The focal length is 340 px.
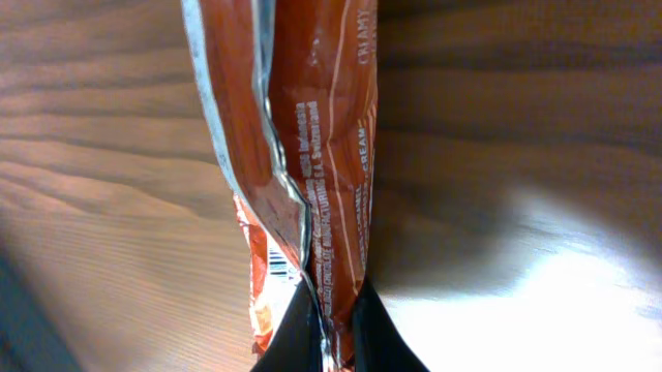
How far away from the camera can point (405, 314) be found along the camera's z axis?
100mm

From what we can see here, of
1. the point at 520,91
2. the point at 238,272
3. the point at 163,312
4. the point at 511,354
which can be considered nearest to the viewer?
the point at 520,91

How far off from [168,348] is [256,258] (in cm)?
14.8

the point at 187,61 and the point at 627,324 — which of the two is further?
the point at 187,61

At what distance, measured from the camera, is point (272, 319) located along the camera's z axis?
0.330 feet

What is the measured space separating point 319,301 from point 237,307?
0.257 ft

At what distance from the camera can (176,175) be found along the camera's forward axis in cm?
12.1

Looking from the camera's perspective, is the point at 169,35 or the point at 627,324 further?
the point at 169,35

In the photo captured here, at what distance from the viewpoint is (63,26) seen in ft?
0.372

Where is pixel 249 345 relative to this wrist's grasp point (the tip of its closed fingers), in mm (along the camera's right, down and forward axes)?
(-35, 38, 56)

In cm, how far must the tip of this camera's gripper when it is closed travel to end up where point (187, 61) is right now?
8.1

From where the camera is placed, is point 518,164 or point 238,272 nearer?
point 518,164

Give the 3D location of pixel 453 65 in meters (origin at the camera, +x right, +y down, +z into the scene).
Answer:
(0.025, -0.024, 0.066)

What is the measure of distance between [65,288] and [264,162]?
251 mm

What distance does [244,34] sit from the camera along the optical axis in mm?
60

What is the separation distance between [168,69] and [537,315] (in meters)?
0.121

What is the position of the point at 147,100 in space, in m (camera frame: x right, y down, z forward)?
(-0.060, -0.028, 0.111)

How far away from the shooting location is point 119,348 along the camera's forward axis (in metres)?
0.239

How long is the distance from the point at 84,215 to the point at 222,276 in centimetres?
9.1

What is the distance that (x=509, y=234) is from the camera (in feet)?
0.248

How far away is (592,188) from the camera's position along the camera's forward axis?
2.53 inches

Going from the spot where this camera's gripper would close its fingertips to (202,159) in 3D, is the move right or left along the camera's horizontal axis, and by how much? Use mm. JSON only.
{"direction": "left", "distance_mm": 41}

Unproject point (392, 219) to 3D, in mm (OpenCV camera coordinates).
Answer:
(17, 9, 88)

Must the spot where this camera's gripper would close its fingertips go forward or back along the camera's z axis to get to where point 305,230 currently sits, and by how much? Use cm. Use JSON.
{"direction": "back", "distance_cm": 2.2}

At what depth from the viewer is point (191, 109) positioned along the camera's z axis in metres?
0.103

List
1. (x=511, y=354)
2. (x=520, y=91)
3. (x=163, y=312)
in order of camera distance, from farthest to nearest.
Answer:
1. (x=163, y=312)
2. (x=511, y=354)
3. (x=520, y=91)
